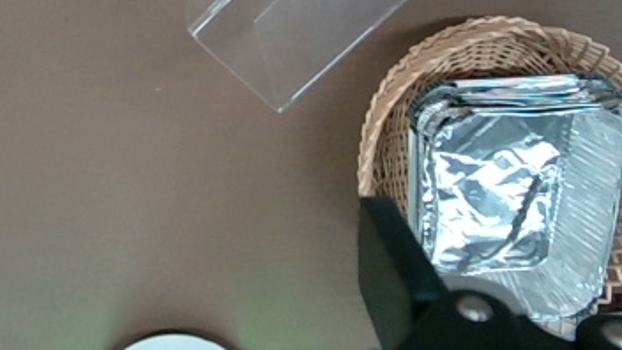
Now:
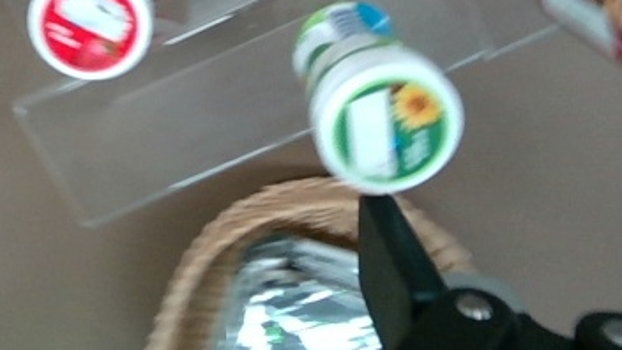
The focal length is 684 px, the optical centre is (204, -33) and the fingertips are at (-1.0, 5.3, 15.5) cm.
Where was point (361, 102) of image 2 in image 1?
out of view
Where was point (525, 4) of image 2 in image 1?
out of view
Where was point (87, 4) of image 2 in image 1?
out of view
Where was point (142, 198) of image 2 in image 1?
[317, 74]
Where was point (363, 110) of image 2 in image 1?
out of view
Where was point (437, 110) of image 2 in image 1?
out of view
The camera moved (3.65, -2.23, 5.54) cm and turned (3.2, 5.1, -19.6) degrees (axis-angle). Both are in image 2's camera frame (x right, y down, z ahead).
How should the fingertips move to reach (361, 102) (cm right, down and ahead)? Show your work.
Match in image 1: out of view, so can't triangulate
Depth by eye ≈ 25.7 cm
Right of the camera = (x - centre x) · depth / focal length = (361 - 204) · 25.7 / 684 = 5.9 cm
Down from the camera = (y - centre y) · depth / focal length = (102 - (-33)) · 25.7 / 684 = 5.1 cm
From the fingertips = (right, down, depth) - fingertips = (5.9, 5.1, 25.7) - (-1.0, 5.3, 15.5) = (6.9, -0.2, 10.2) cm
Would closing now pinch that exact spot? no
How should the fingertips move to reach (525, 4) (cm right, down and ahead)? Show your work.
Match in image 1: out of view, so can't triangulate
Depth by eye ≈ 34.1 cm
Right of the camera ≈ 16.2 cm
Down from the camera ≈ 1.9 cm
From the fingertips = (right, down, depth) - fingertips = (16.2, 1.9, 34.1) - (-1.0, 5.3, 15.5) = (17.2, -3.4, 18.6) cm
Would closing now pinch that exact spot? no
